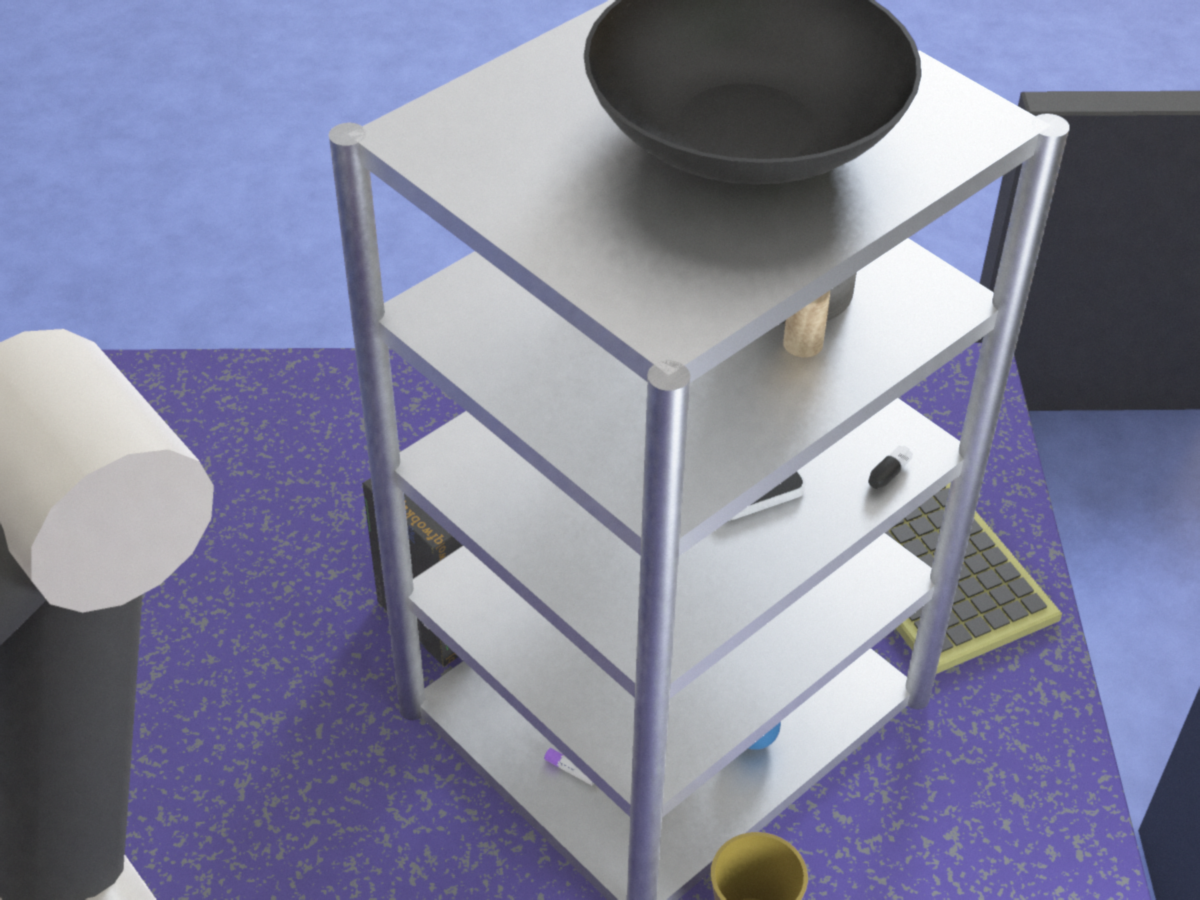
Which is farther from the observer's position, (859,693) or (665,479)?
(859,693)

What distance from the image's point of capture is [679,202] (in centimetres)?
101.6

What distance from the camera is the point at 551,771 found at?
4.661 feet

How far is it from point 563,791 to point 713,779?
11.7 centimetres

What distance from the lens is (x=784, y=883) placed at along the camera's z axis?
52.38 inches

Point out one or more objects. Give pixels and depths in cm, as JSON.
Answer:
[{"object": "bowl", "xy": [753, 82], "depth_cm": 108.7}, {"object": "cylinder", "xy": [807, 328], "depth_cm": 111.5}]

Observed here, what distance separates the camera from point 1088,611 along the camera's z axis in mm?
2733

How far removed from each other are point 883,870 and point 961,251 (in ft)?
6.808

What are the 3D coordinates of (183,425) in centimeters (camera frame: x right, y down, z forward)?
(-38.8, -2.3, 169.4)

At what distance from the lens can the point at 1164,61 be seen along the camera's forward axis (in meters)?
3.702

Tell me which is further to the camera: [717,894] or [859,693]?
[859,693]

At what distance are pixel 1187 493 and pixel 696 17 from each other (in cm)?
203.3

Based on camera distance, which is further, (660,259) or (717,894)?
(717,894)

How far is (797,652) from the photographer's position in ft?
4.354

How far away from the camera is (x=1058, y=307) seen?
2844 millimetres

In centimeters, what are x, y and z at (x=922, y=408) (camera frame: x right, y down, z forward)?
(30.5, -3.9, 171.8)

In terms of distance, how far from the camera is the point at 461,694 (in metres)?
1.470

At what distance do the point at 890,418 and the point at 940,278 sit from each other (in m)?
0.142
